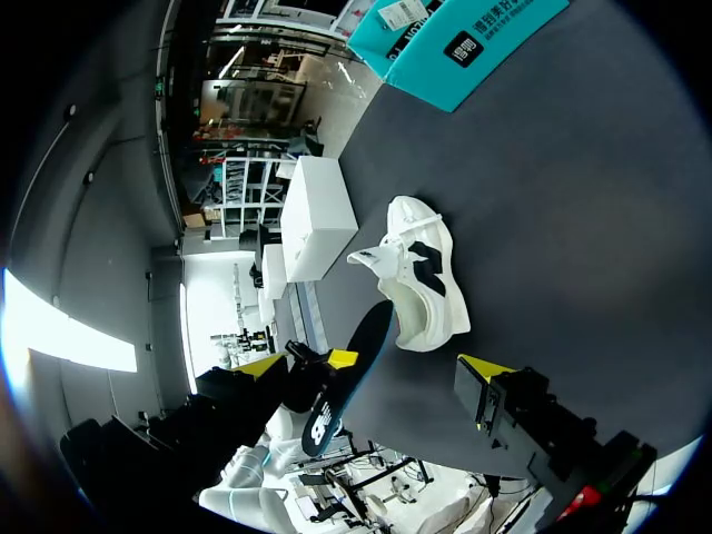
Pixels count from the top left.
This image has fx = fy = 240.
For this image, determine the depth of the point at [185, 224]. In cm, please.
About 391.7 centimeters from the camera.
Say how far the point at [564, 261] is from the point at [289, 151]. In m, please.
3.600 meters
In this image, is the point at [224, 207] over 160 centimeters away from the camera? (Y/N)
Y.
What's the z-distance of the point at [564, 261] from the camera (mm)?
Estimated at 226 millimeters.
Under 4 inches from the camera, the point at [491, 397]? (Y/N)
Y.
